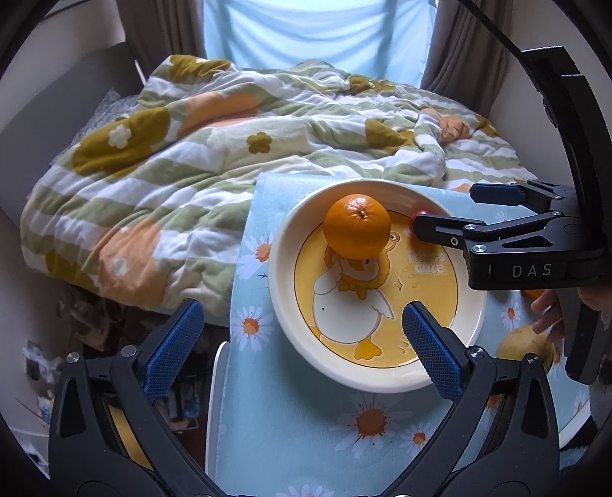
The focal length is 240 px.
**orange visible? Yes or no?**
yes

**How far into the scene is pixel <246, 106>, counting from the camera in centimetres?**
~65.3 cm

**pixel <196, 311> further than 5 cm from cam
Yes or no?**
yes

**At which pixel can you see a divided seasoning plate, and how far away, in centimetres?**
I can't answer that: there isn't a divided seasoning plate in the photo.

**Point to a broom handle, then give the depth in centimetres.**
I can't spot any broom handle.

